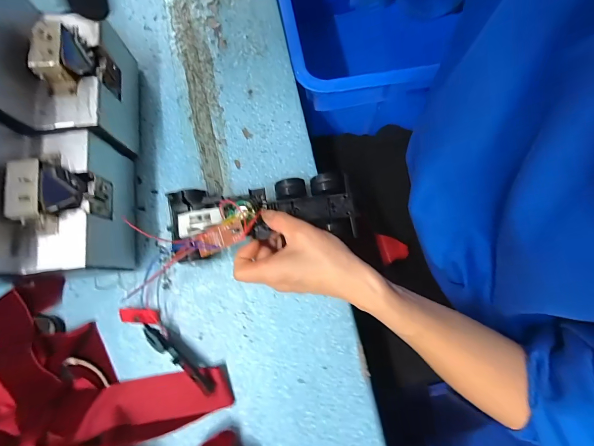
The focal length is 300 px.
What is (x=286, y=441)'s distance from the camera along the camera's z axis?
0.956 feet

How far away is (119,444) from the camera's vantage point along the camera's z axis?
269mm

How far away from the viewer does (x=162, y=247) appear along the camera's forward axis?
1.087 ft

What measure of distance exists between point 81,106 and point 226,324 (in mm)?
248

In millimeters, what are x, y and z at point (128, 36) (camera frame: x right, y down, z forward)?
(-209, -231, 375)

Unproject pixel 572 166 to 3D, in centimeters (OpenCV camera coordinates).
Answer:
(17.7, -3.6, 19.4)

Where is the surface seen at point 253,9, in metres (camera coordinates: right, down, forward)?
(-0.055, -0.271, 0.383)

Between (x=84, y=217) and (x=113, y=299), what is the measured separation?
10.7cm

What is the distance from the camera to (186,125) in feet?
1.172

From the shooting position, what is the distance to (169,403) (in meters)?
0.298

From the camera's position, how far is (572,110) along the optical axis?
0.628 ft

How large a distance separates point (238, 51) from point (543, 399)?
0.455 m

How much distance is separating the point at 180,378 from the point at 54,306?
15.6cm

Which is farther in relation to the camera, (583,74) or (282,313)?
(282,313)

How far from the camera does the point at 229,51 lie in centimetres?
37.4

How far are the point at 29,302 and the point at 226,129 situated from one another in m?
0.277

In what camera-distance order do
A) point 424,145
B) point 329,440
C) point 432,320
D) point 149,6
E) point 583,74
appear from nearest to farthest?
point 583,74, point 432,320, point 329,440, point 424,145, point 149,6

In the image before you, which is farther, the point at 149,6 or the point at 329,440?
the point at 149,6

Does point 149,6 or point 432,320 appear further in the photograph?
point 149,6

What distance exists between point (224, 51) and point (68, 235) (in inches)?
10.73

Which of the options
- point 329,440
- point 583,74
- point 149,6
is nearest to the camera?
point 583,74

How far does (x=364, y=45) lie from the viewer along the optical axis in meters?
0.621

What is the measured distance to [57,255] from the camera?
9.87 inches
